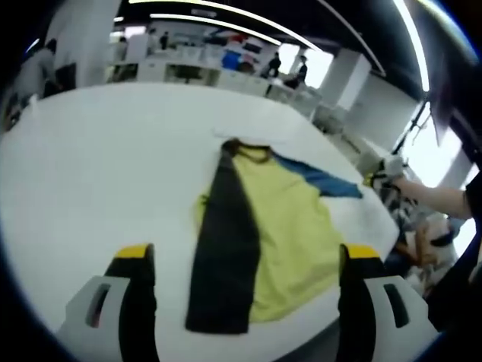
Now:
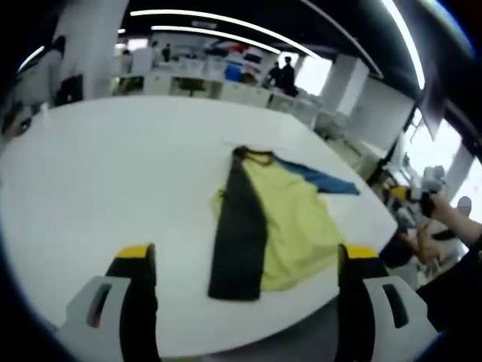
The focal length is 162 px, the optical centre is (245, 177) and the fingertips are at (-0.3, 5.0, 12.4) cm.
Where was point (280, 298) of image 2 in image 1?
[273, 328]
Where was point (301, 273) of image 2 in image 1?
[298, 298]
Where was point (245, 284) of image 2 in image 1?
[231, 314]
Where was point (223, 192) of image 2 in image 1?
[206, 199]
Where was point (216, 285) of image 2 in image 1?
[195, 317]
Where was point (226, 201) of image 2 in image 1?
[210, 209]
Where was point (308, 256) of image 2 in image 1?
[306, 278]
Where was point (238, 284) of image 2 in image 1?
[222, 315]
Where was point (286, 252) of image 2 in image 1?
[281, 274]
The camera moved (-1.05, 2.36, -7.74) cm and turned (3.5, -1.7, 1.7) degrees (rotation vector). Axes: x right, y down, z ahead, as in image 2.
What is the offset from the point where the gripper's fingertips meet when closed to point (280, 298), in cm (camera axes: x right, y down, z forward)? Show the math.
Match in image 1: (273, 328)
Lens distortion: too large to triangulate
Depth ≈ 23.0 cm
Right of the camera ≈ 6.3 cm
Down from the camera ≈ 22.0 cm
Offset = (right, down, depth) - fingertips = (6.3, 22.0, 23.0) - (-0.3, 5.0, 12.4) = (6.6, 17.0, 10.6) cm
Between the fingers? no
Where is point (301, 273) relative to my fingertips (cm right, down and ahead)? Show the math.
Match in image 1: (298, 298)
Lens distortion: too large to triangulate
Depth ≈ 27.1 cm
Right of the camera ≈ 11.2 cm
Down from the camera ≈ 19.2 cm
Offset = (right, down, depth) - fingertips = (11.2, 19.2, 27.1) - (-0.3, 5.0, 12.4) = (11.5, 14.2, 14.7) cm
Between the fingers? no
